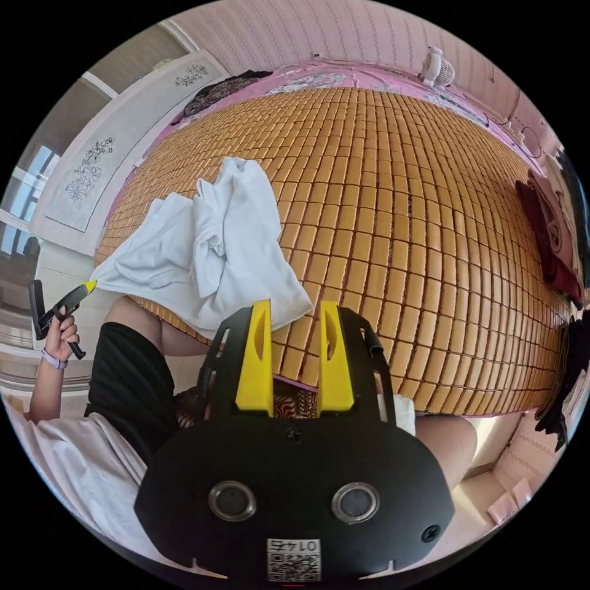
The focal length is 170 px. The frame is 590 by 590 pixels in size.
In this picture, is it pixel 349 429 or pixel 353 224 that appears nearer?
pixel 349 429

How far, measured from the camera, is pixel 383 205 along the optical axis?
7.32 inches

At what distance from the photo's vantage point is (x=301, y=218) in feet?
0.685

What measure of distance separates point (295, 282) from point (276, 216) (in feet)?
0.320

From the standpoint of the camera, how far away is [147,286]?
0.804 feet

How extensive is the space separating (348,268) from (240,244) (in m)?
0.136

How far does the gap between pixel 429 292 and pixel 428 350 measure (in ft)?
0.207

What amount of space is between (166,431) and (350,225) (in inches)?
16.62

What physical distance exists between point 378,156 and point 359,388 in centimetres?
31.8

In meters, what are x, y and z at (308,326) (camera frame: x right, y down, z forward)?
(0.013, 0.026, 0.186)

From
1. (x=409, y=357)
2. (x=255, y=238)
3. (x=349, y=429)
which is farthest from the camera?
(x=255, y=238)

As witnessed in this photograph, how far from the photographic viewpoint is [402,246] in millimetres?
174

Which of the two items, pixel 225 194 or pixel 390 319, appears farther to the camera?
pixel 225 194

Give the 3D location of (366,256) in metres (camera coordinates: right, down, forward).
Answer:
(0.079, -0.051, 0.182)

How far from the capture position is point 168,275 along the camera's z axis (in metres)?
0.239

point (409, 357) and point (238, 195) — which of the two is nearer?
point (409, 357)

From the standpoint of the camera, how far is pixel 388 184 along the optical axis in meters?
0.188

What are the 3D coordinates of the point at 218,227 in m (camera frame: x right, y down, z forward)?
(-0.106, -0.100, 0.209)

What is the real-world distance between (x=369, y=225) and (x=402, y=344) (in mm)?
142

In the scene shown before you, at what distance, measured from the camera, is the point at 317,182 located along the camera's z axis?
0.213 meters

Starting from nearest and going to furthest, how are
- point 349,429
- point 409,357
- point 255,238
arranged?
point 349,429
point 409,357
point 255,238

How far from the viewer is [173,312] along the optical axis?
23.7 cm

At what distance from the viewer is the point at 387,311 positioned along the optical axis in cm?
16.9
